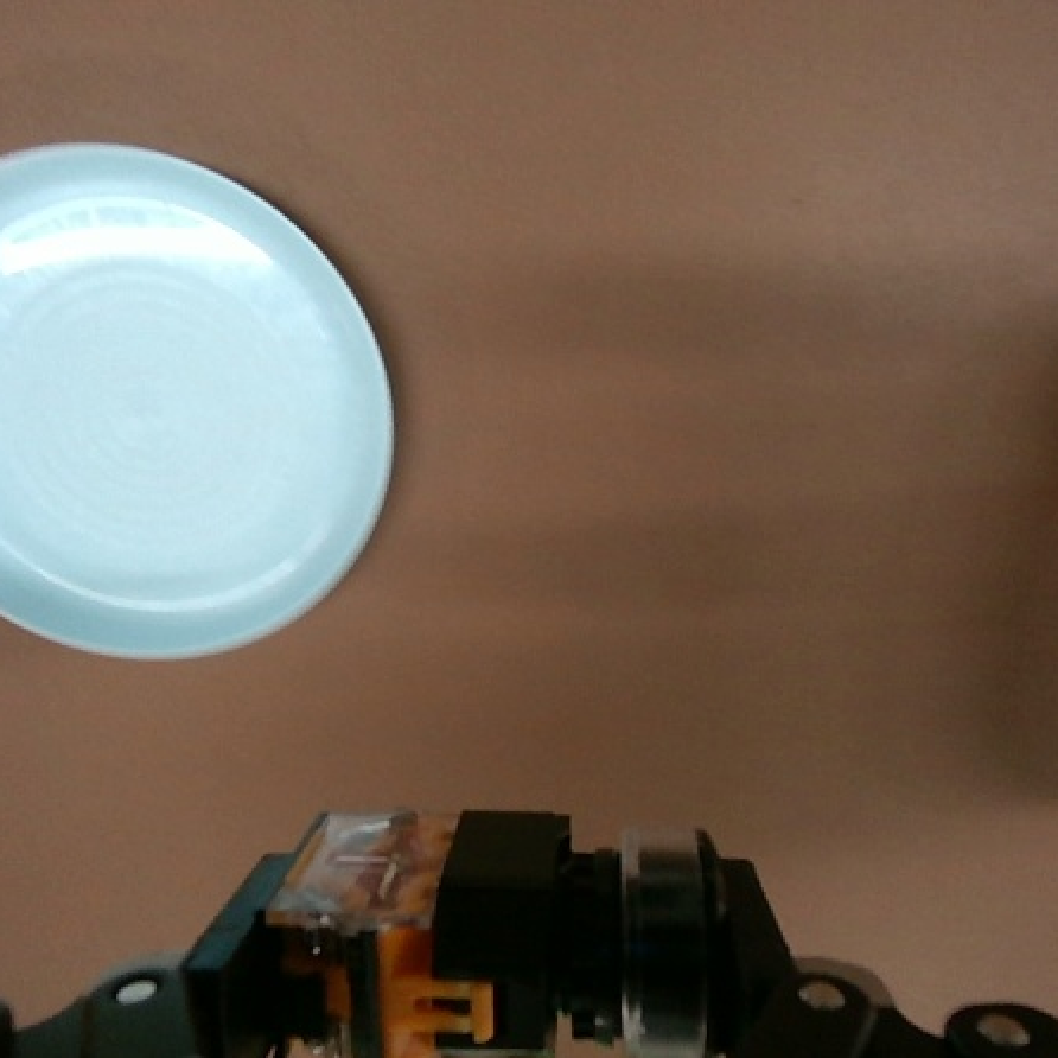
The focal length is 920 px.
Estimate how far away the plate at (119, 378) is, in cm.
33.8
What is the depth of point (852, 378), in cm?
38.5
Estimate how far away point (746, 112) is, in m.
0.346
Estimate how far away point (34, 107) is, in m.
0.313
